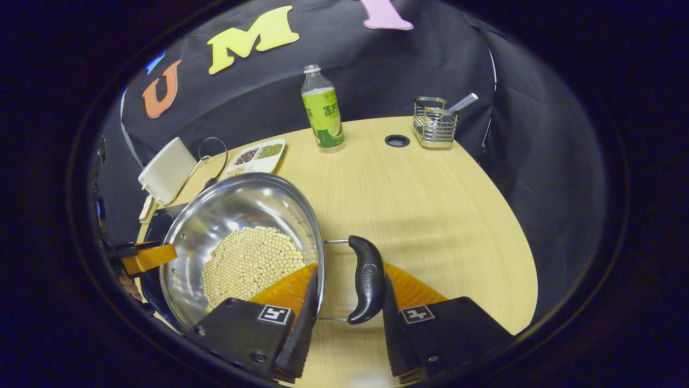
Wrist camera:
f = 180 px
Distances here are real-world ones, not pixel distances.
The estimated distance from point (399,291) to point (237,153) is 576 millimetres.
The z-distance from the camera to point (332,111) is 288 millimetres.
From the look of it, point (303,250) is 201 millimetres from the camera.
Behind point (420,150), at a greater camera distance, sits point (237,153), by 137 millimetres.
